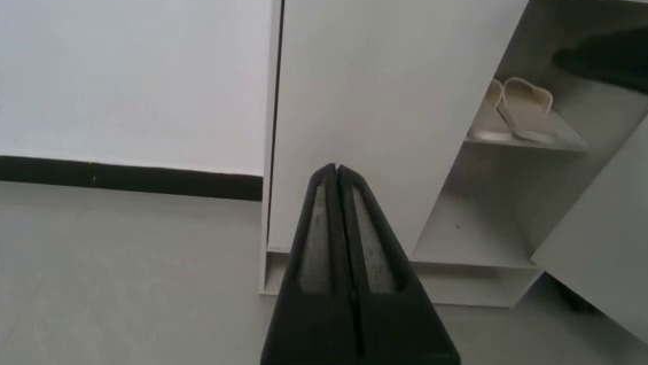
### Nearer to camera: point (165,123), or the white slippers at pixel (521,107)?
white slippers at pixel (521,107)

### Tell me the distance between the camera and point (601,234). Answer in cm. No need to be exact. Number only.
65

### When you look at this photo, can you tell me which of the two, point (293,23) or point (447,147), is positioned farther away from the camera that took it?
point (447,147)

